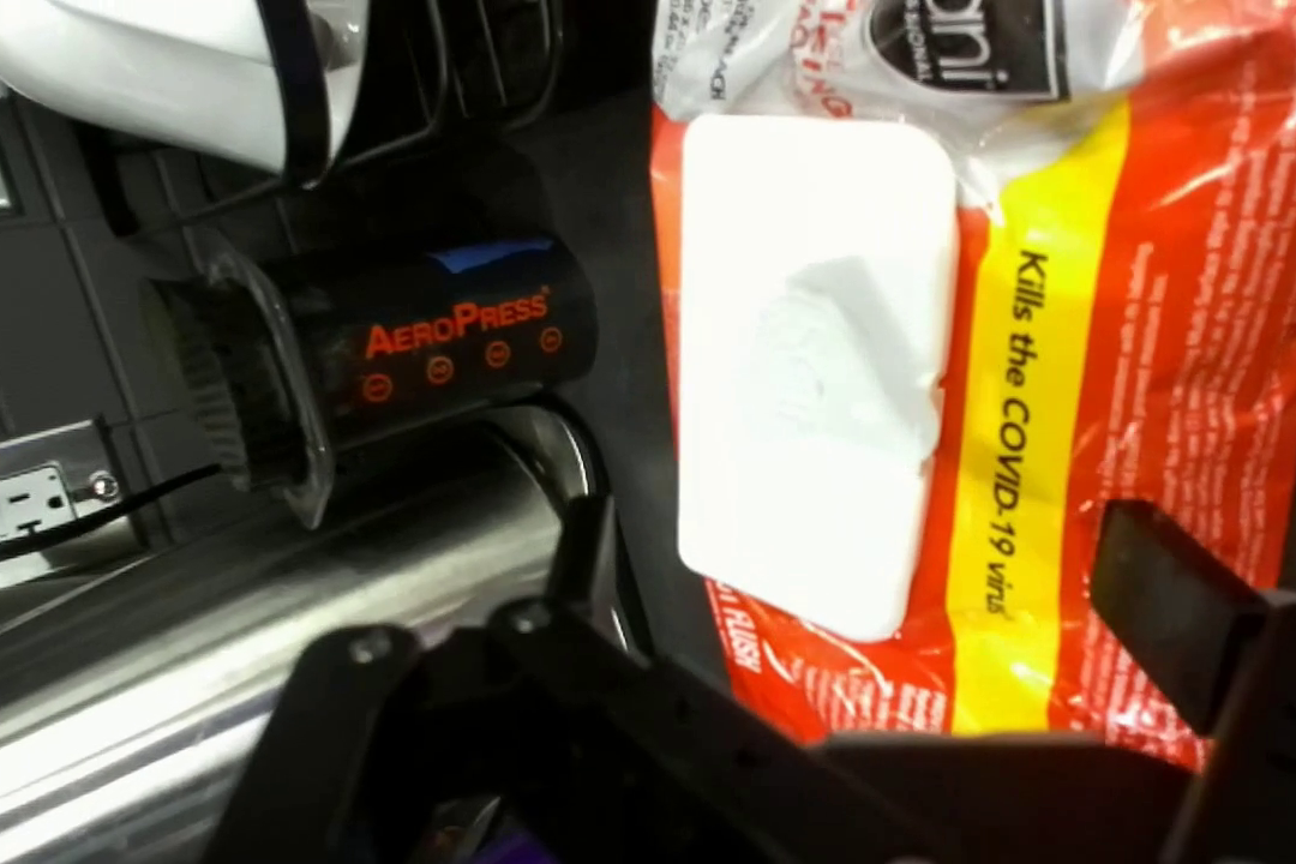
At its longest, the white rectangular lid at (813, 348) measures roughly 11 centimeters.
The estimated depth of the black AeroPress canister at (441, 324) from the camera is 31 centimeters.
